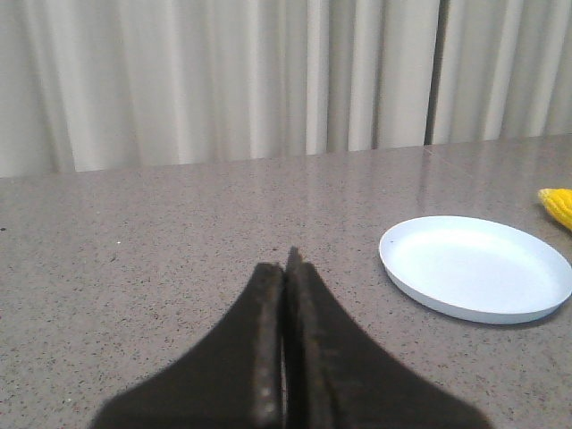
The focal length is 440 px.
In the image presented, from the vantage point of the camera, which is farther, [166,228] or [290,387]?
[166,228]

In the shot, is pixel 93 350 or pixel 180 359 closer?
pixel 180 359

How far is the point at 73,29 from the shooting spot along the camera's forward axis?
0.685 m

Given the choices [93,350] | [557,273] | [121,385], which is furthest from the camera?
[557,273]

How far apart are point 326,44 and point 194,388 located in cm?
78.2

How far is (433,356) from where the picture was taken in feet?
1.158

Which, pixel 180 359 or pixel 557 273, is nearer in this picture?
pixel 180 359

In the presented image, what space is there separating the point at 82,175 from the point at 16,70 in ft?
0.631

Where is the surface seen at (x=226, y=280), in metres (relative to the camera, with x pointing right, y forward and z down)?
(-0.063, 0.456, 0.089)

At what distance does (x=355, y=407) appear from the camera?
60mm

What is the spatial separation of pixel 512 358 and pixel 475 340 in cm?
2.9

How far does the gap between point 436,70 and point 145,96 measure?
54.3cm

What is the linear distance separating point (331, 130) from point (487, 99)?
32.1 centimetres

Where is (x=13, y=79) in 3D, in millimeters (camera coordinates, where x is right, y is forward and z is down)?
(-437, 708, -185)

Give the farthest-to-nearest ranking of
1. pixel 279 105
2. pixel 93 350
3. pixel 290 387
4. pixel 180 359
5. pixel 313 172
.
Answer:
pixel 279 105
pixel 313 172
pixel 93 350
pixel 290 387
pixel 180 359

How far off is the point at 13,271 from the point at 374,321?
389mm

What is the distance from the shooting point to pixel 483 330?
38.0 cm

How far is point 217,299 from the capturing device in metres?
0.426

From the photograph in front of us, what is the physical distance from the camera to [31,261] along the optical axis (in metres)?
0.500

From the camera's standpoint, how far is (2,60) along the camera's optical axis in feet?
2.274

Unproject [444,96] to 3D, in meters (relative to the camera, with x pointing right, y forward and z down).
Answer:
(0.308, 0.860, -0.192)

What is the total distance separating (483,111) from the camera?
896 mm

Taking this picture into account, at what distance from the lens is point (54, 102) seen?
0.740m
